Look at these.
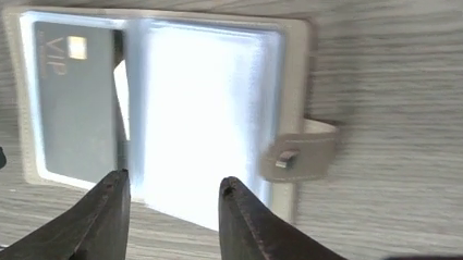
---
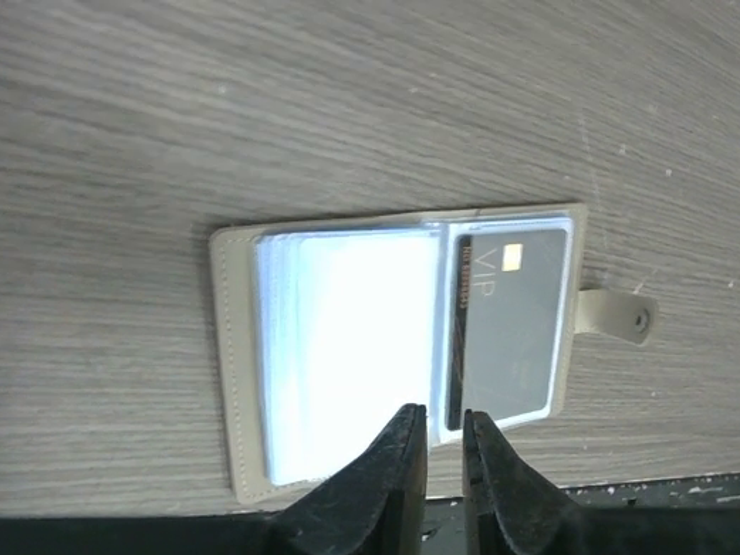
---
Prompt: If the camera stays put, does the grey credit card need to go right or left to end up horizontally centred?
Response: Left

